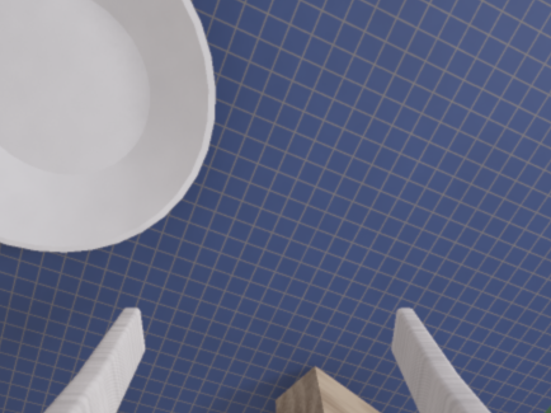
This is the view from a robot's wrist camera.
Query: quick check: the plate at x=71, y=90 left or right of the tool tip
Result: Should be left.
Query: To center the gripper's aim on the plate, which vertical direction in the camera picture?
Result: Direction: up.
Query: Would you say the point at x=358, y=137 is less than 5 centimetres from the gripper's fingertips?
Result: no
